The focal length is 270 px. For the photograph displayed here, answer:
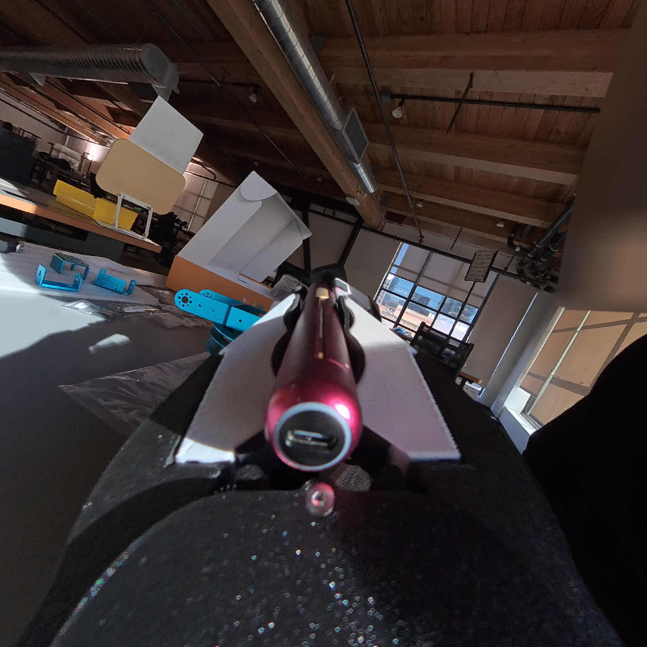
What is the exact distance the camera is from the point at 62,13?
173.33 inches

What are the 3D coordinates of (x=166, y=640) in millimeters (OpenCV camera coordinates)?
(-21, 43, 37)

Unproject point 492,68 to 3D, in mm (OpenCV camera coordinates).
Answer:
(1404, -2117, 2255)

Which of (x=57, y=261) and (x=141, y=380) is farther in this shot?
(x=57, y=261)

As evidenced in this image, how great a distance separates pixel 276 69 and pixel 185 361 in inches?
148.11

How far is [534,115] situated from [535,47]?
0.890 meters

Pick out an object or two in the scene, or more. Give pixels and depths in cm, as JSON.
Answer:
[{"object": "charging port", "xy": [311, 439], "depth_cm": 6.1}, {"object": "slim magenta power screwdriver", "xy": [316, 367], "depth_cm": 6.9}]

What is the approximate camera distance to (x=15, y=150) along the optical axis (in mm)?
1430

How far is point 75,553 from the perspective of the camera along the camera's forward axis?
0.048 m

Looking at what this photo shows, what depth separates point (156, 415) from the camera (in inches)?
2.83

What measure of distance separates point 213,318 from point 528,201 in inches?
207.17

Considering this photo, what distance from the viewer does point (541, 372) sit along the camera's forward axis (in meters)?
4.136

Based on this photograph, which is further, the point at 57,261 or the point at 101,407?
the point at 57,261

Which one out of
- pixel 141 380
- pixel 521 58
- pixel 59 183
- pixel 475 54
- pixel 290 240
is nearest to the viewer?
pixel 141 380

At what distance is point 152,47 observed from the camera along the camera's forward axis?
3.354 m

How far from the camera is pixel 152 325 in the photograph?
0.426 metres

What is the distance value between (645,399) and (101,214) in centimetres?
180.6

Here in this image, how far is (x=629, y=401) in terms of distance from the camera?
218 millimetres
